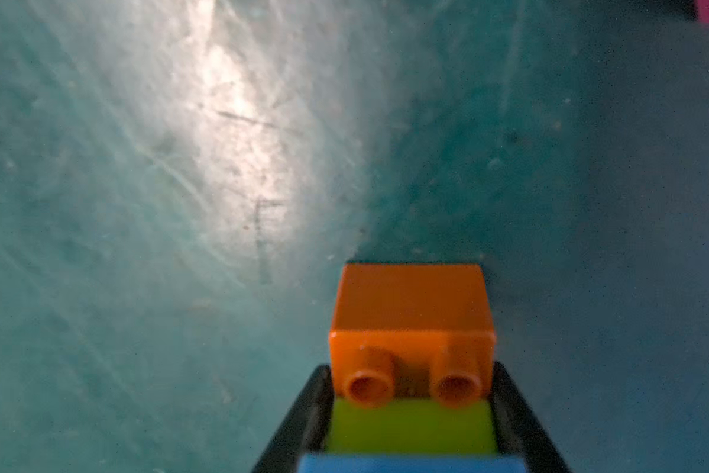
What does the orange brick at (413, 325) measure across? No need to be exact. Tell me briefly.
That'd be about 3 centimeters.
